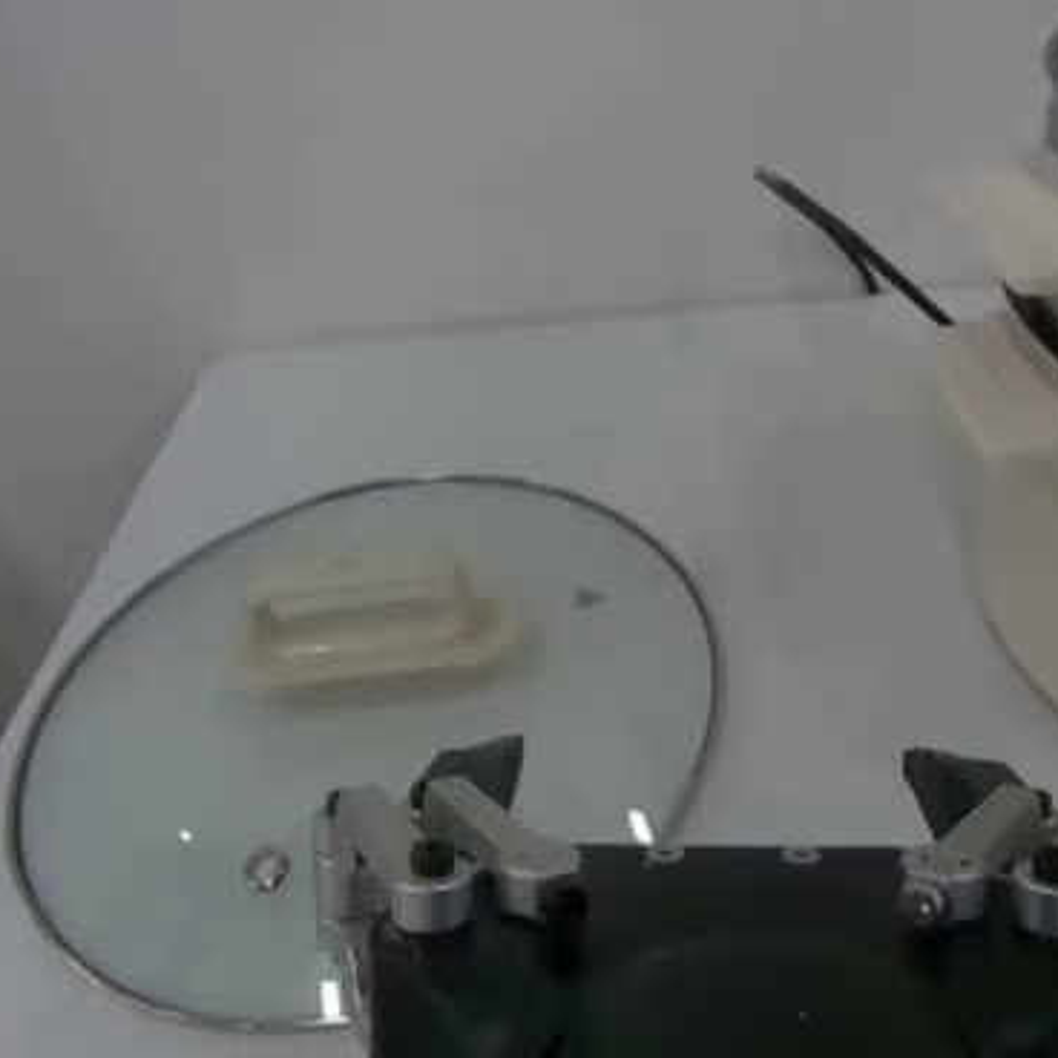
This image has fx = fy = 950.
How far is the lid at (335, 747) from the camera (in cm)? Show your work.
Actual size ~ 28.5 cm
Edges: (36, 913), (672, 561)
Apparent size = sqrt((672 - 36)**2 + (913 - 561)**2) = 727 px
Distance from the camera = focal length * actual size / apparent size = 950 * 28.5 / 727 = 37.2 cm
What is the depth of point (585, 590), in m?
0.445
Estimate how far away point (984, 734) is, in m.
0.384
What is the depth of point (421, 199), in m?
0.595
